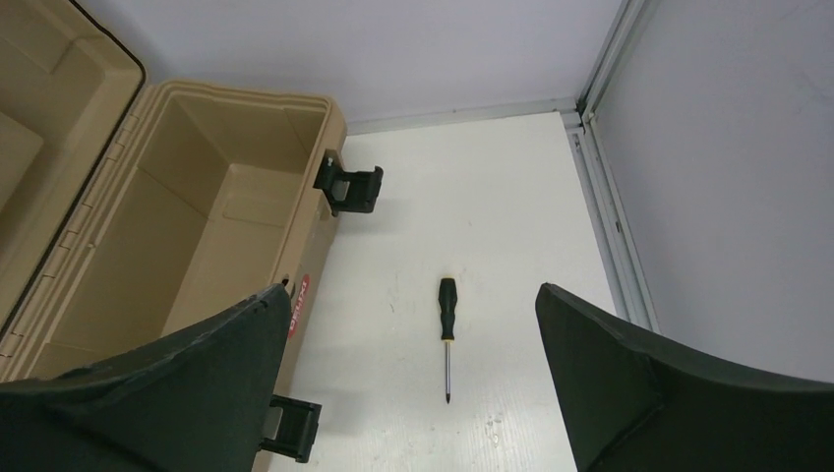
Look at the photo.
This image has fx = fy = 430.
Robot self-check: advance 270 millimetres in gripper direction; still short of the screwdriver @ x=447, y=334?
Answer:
No
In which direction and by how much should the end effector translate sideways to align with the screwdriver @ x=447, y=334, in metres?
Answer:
0.039 metres right
